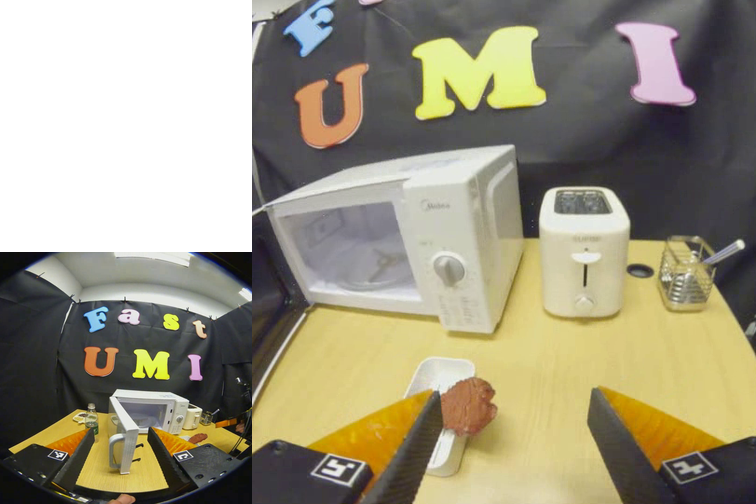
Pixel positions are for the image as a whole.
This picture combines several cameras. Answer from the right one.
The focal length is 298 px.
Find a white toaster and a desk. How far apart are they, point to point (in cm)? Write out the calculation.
White toaster: pixel (585, 249), depth ≈ 39.0 cm
Desk: pixel (557, 374), depth ≈ 35.6 cm
Offset across the image ≈ 18.8 cm
Depth offset = 39.0 − 35.6 = 3.4 cm
Total distance = √(offset across the image² + depth offset²) = √(18.8² + 3.4²) = 19.1 cm
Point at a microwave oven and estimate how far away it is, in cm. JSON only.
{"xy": [426, 234], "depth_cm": 35.0}
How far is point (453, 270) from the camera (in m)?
0.37
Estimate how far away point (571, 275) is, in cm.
41.7
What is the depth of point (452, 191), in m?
0.31
